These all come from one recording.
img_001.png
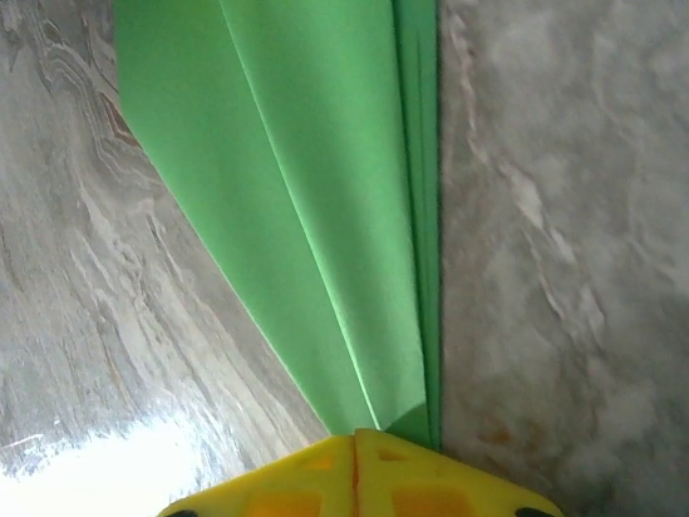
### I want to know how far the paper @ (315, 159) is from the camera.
Approximately 92 mm

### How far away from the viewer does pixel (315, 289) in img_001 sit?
Approximately 97 mm

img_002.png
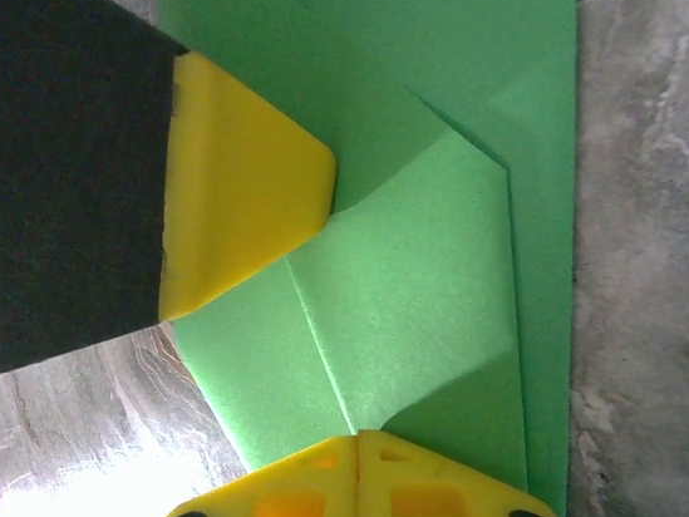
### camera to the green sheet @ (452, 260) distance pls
Approximately 78 mm

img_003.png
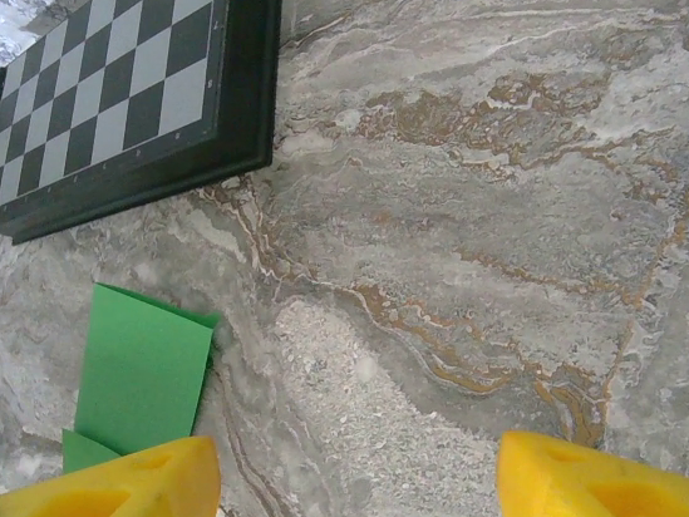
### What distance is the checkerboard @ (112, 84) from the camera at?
Approximately 357 mm

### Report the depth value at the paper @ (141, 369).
Approximately 313 mm

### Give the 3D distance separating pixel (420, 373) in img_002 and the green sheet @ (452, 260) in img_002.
Approximately 21 mm

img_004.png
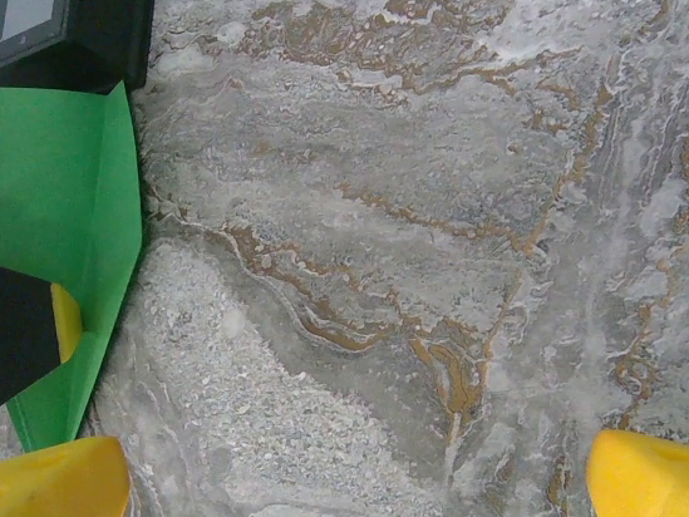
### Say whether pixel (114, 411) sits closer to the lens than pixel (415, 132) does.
No

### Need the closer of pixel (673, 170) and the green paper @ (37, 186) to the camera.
Pixel (673, 170)

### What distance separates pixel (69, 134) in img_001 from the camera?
Approximately 165 mm

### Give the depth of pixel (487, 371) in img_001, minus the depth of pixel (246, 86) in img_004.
-145 mm

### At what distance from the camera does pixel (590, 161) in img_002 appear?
Approximately 67 mm

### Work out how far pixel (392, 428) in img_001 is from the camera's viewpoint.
Approximately 88 mm

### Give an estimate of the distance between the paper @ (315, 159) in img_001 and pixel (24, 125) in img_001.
Approximately 157 mm

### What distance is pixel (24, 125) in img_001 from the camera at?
Approximately 190 mm

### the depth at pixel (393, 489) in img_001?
Approximately 69 mm

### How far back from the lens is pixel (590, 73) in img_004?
Approximately 152 mm

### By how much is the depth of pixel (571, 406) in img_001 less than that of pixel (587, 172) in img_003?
124 mm

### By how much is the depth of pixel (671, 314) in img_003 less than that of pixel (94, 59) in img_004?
75 mm

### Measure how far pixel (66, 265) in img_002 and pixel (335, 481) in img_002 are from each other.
Approximately 46 mm

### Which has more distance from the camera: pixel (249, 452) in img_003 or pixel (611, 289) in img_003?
Pixel (249, 452) in img_003

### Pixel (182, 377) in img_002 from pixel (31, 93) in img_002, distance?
Approximately 95 mm

